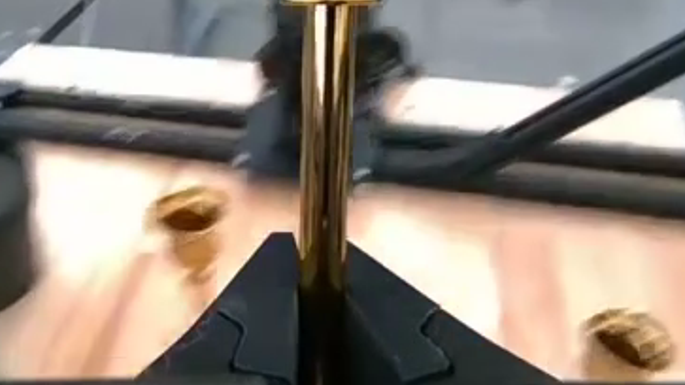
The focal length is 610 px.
Q: Compute the depth of the surface at <446, 251> in camera coordinates.
A: 51.1 centimeters
Q: Need the closer of the surface at <242, 314> and the surface at <144, 236> to the camera.
A: the surface at <242, 314>
Q: From where this photo was taken, how far away is the surface at <525, 34>?
A: 257.6 centimeters
Q: Taking depth into account, what's the distance between the surface at <446, 251> and the surface at <242, 314>?
A: 44.9 centimeters
Q: Estimate the camera's range to the surface at <474, 359>.
A: 6.6 centimeters
Q: From this vantage point, how far off is the surface at <684, 153>?
A: 59.7 centimeters
